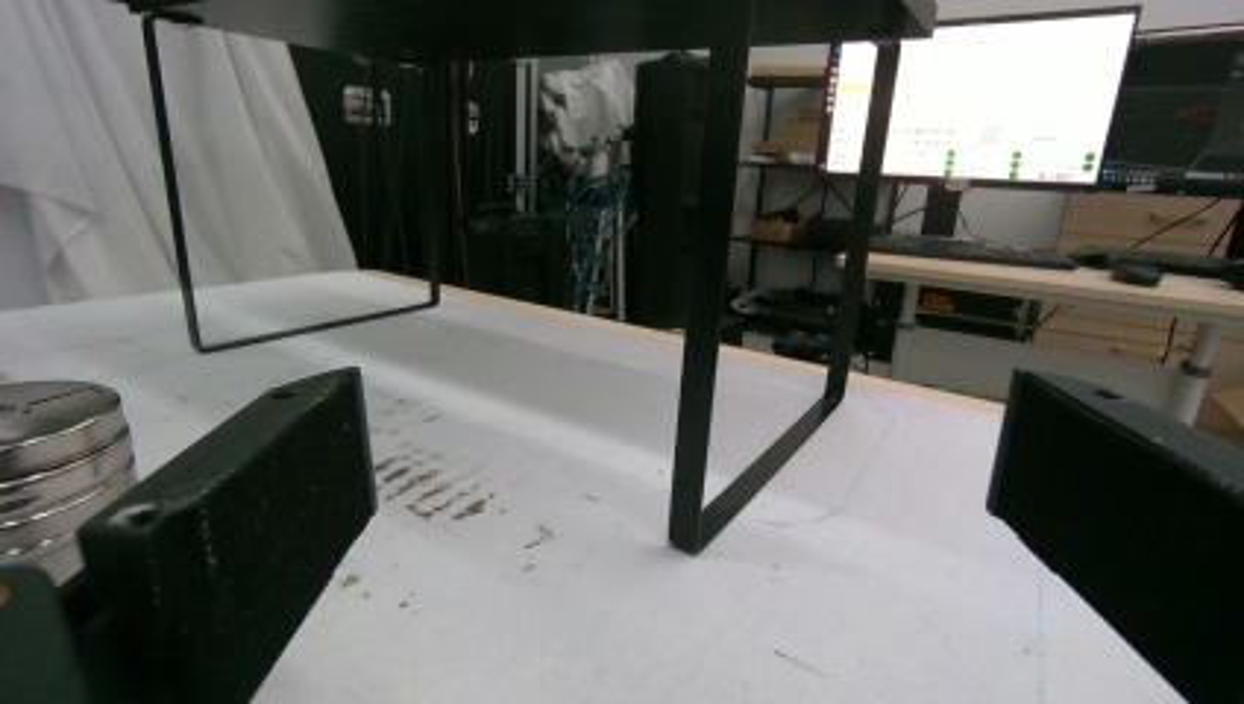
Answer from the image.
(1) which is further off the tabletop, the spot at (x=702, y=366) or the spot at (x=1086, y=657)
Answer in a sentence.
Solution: Of the spot at (x=702, y=366) and the spot at (x=1086, y=657), the spot at (x=702, y=366) is higher.
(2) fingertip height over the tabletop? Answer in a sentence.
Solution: To bring its tips level with the tabletop, the hand must descend 9.6 centimeters.
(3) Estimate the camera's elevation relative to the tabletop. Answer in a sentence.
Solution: The camera is 13.4 centimeters above the tabletop.
